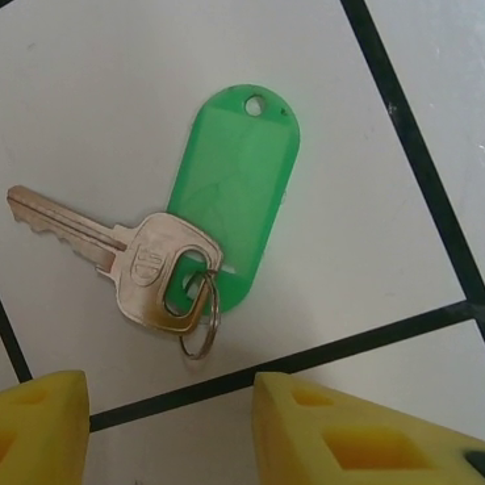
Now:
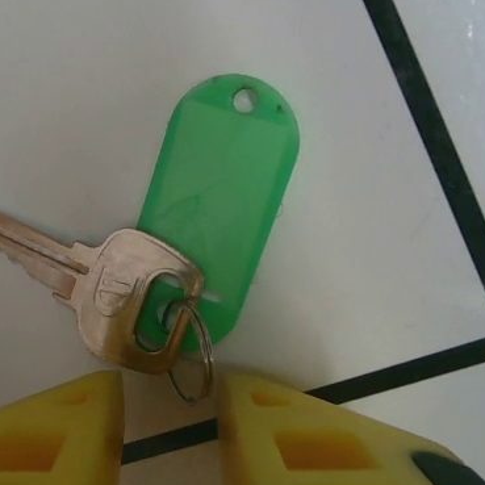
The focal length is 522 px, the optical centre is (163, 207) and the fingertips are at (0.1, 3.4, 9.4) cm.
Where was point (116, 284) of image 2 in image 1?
[150, 259]
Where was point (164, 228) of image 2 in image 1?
[190, 211]
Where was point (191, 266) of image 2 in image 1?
[212, 243]
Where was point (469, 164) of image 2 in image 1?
[438, 160]
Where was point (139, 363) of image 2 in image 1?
[168, 325]
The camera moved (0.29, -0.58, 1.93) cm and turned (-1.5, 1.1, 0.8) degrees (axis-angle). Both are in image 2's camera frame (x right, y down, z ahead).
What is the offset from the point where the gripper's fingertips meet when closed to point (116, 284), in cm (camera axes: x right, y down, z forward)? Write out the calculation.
Match in image 1: (150, 259)
Lens distortion: small
Corrected for the turn = (150, 259) rotated by (1.5, -1.1, -0.8) degrees = (141, 246)
Shift in y = 246 - 284 = -38 px
Pixels from centre = 246 - 207 = 39 px
Depth = (focal length * move down - pixels from centre * move ahead) / shift = (522 * (-0.58) - 39 * 1.93) / (-38) = (-302.76 - 75.27) / (-38) = -378.03 / (-38) = 9.9 cm
Right of the camera = (x - centre x) * depth / focal length = (116 - 163) * 9.9 / 522 = -0.9 cm
Down from the camera = (y - centre y) * depth / focal length = (284 - 207) * 9.9 / 522 = 1.5 cm
From the fingertips = (right, down, depth) - fingertips = (-0.9, 1.5, 9.9) - (0.1, 3.4, 9.4) = (-1.0, -1.9, 0.5) cm
Would the fingertips close on that exact spot? maybe
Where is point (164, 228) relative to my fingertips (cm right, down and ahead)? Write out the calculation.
Match in image 1: (190, 211)
Lens distortion: small
Corrected for the turn = (190, 211) rotated by (1.5, -1.1, -0.8) degrees = (180, 197)
Shift in y = 197 - 228 = -31 px
Pixels from centre = 197 - 207 = -10 px
Depth = (focal length * move down - pixels from centre * move ahead) / shift = (522 * (-0.58) - (-10) * 1.93) / (-31) = (-302.76 - (-19.3)) / (-31) = -283.46 / (-31) = 9.1 cm
Right of the camera = (x - centre x) * depth / focal length = (164 - 163) * 9.1 / 522 = 0.0 cm
Down from the camera = (y - centre y) * depth / focal length = (228 - 207) * 9.1 / 522 = 0.4 cm
From the fingertips = (right, down, depth) - fingertips = (0.0, 0.4, 9.1) - (0.1, 3.4, 9.4) = (-0.1, -3.0, -0.3) cm
Would the fingertips close on that exact spot? no
